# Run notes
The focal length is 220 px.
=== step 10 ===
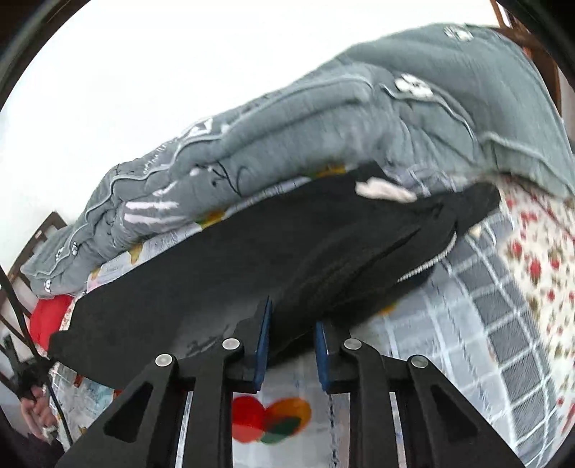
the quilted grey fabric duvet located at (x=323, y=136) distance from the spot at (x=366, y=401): 339 mm.
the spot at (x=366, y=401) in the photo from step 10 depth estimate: 50 mm.
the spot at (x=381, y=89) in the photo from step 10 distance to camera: 300 mm.
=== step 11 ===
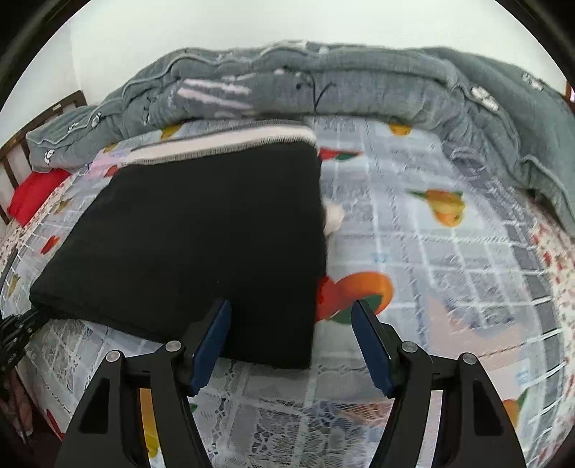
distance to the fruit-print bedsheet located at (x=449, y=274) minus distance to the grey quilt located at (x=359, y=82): -143 mm.
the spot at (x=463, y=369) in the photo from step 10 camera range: 115 mm.
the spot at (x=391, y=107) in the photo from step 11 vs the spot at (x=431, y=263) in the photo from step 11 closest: The spot at (x=431, y=263) in the photo from step 11.
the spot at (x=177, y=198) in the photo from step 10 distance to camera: 373 mm.
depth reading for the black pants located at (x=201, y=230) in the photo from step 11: 153 mm.
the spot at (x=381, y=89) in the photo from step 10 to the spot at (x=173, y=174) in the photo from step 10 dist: 422 mm.
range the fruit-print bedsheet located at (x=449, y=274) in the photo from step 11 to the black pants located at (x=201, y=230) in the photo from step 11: 202 mm.
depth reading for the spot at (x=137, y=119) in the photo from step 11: 421 mm.
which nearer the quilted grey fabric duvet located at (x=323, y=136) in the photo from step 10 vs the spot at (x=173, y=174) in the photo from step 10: The quilted grey fabric duvet located at (x=323, y=136) in the photo from step 10.
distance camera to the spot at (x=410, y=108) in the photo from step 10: 279 mm.
